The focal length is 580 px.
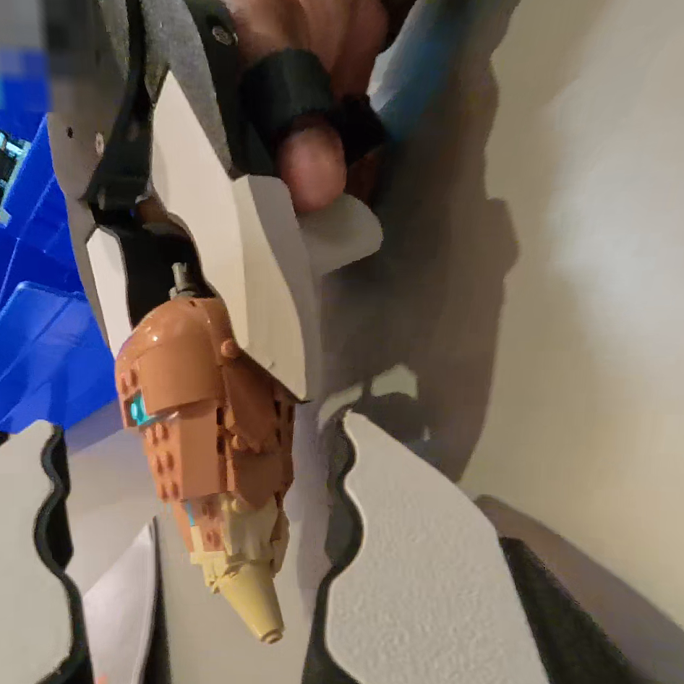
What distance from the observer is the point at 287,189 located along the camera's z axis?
15.8cm

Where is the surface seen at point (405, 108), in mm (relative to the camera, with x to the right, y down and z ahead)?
(19, -90, 274)

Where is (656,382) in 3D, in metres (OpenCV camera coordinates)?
(0.066, 0.012, 0.150)

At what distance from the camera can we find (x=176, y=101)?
0.535ft

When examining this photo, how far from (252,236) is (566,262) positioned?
87mm

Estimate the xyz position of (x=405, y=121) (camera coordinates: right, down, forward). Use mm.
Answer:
(19, -84, 270)

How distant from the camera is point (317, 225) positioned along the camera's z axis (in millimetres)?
177

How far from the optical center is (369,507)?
98 millimetres

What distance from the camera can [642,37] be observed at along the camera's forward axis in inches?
7.89

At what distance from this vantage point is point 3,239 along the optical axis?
529 mm

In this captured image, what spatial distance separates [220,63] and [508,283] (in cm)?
10.0

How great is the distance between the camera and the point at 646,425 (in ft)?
0.48

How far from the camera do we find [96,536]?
1.084 ft

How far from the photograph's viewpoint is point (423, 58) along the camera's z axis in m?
0.28
